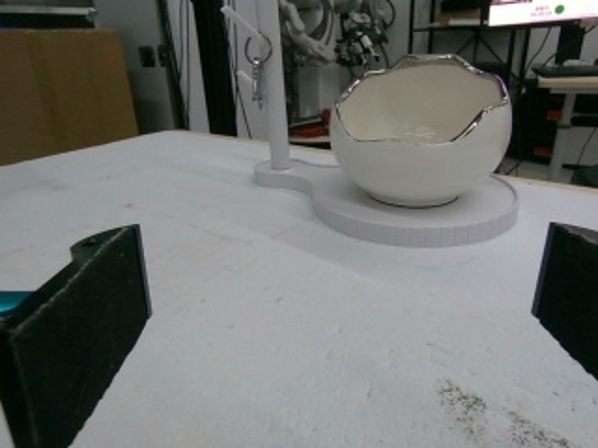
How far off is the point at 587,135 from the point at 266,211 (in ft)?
5.70

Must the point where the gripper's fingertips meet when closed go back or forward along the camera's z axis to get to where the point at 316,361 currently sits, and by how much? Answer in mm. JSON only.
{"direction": "forward", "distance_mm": 72}

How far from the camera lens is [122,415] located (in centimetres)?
16.2

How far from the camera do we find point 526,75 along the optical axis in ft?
8.92

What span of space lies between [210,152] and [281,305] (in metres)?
0.39

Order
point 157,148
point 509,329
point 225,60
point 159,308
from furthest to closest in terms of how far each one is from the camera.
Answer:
point 225,60, point 157,148, point 159,308, point 509,329

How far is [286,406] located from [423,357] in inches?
2.59

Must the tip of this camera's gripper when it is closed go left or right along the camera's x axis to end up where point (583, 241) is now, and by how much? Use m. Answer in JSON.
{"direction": "right", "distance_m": 0.049}

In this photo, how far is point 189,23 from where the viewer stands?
4.747 ft

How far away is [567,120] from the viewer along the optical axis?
1.52m

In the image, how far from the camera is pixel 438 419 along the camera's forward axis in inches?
6.03

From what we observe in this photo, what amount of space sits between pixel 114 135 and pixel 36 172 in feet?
5.47

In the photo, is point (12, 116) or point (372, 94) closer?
point (372, 94)

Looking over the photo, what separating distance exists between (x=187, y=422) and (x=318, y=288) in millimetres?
107

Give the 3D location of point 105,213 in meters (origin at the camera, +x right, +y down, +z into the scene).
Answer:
(-0.177, -0.009, 0.369)

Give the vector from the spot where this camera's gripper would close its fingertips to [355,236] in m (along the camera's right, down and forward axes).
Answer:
(0.033, 0.002, 0.185)

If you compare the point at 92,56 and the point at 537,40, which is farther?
the point at 537,40

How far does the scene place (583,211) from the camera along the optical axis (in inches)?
12.59

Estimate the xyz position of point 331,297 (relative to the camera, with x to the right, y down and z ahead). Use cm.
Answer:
(1.8, 4.2, 23.0)

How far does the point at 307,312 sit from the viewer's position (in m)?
0.22

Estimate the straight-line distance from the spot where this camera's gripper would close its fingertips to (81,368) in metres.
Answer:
0.07

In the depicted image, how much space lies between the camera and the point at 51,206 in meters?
0.40

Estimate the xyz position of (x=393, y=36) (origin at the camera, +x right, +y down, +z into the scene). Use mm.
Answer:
(747, -1487, 3206)

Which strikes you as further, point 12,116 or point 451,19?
point 451,19

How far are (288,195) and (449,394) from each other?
254mm

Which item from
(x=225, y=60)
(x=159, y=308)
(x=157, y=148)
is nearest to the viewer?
(x=159, y=308)

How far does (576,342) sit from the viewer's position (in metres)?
0.08
